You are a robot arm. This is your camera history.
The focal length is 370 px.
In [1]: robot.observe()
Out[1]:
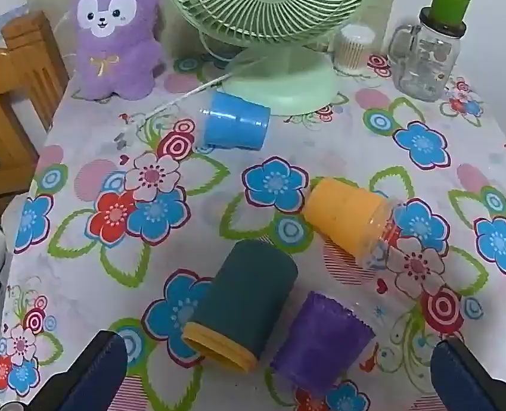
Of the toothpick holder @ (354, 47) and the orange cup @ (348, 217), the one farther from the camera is the toothpick holder.
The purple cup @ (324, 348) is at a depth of 264 mm.
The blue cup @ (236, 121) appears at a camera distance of 418 mm.
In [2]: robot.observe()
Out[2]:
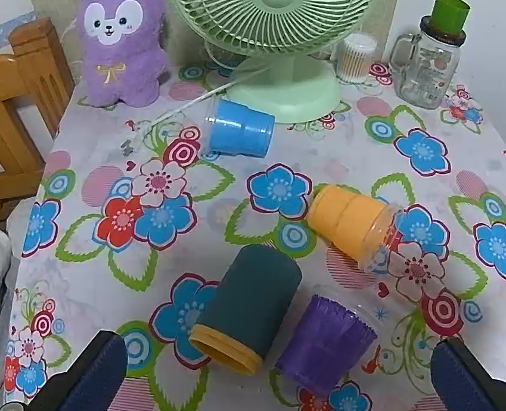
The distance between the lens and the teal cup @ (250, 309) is 299 mm.
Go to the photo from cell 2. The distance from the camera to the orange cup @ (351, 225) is 342 mm.
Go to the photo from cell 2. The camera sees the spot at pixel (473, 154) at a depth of 485 mm.
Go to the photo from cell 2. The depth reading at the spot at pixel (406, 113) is 534 mm.
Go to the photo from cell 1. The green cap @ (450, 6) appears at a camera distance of 401 mm.
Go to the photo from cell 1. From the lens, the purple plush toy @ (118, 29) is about 438 mm away.
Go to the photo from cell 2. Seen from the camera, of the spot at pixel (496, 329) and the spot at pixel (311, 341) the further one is the spot at pixel (496, 329).
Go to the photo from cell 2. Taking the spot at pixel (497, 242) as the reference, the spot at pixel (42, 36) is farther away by 62 mm.
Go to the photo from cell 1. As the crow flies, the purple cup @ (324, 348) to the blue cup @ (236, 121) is 269 mm.
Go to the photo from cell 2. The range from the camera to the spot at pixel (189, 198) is 433 mm.
